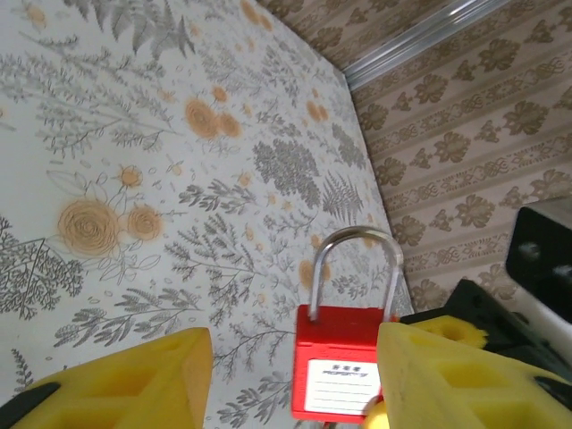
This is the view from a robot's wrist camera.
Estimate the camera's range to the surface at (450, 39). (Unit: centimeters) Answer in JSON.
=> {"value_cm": 73.8}
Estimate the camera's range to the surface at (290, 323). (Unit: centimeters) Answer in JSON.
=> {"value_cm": 37.5}
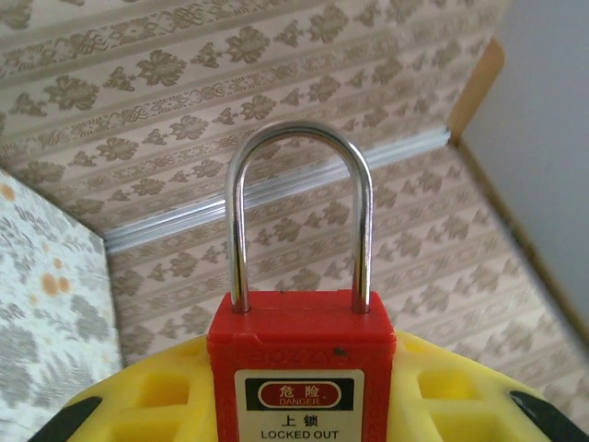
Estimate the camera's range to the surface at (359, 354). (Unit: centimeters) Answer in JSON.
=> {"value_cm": 7.4}
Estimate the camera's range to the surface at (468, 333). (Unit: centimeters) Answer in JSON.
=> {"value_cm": 81.0}
